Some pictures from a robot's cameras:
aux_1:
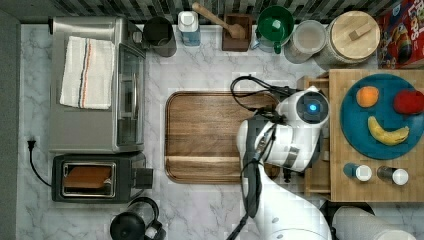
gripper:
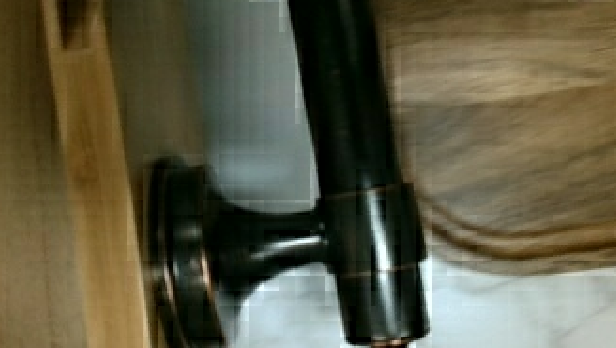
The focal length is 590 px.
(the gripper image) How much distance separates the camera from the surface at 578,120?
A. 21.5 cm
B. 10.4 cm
A
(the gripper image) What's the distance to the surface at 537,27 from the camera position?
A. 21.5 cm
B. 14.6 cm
A
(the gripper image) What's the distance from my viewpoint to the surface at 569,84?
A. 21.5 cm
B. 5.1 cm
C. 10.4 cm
A
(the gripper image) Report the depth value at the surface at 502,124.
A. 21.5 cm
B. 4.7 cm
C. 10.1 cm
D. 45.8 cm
A
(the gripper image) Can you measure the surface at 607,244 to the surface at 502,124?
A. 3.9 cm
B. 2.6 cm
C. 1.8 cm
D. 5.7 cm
D
